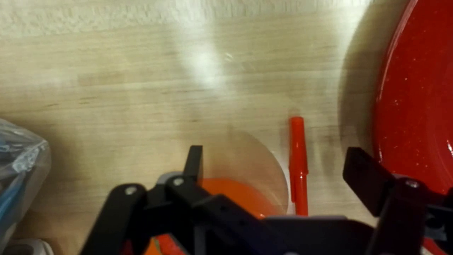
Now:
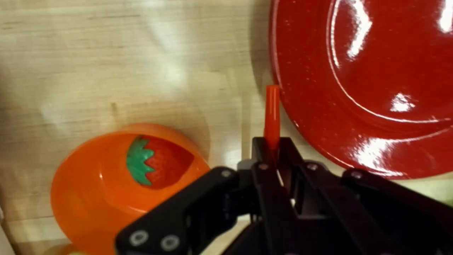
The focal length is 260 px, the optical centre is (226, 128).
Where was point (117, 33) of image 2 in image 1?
[190, 107]
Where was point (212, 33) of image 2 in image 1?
[296, 107]
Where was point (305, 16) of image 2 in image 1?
[419, 93]
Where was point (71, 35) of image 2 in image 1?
[144, 109]
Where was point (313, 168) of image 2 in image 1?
on the gripper
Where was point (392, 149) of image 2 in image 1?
out of view
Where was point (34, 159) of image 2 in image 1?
hidden
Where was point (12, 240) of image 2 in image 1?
out of view
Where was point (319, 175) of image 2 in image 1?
on the gripper
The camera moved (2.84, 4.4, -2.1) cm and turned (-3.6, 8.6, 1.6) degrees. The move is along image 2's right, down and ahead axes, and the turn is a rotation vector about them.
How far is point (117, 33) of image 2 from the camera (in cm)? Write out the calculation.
Match in image 1: (190, 107)
Lens distortion: small
With the camera's turn undone = (190, 107) rotated by (3.6, -8.6, -1.6) degrees = (148, 91)
Disparity in y = 91 - 33 = 58 px
Pixels from centre = 91 - 128 = -37 px
Depth = (focal length * move down - pixels from centre * move ahead) / disparity = (260 * 4.4 - (-37) * (-2.1)) / 58 = (1144 - 77.7) / 58 = 1066.3 / 58 = 18.4 cm
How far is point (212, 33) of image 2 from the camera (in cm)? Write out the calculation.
Match in image 1: (296, 107)
Lens distortion: small
With the camera's turn undone = (296, 107) rotated by (3.6, -8.6, -1.6) degrees = (255, 90)
Disparity in y = 90 - 33 = 57 px
Pixels from centre = 90 - 128 = -38 px
Depth = (focal length * move down - pixels from centre * move ahead) / disparity = (260 * 4.4 - (-38) * (-2.1)) / 57 = (1144 - 79.8) / 57 = 1064.2 / 57 = 18.7 cm
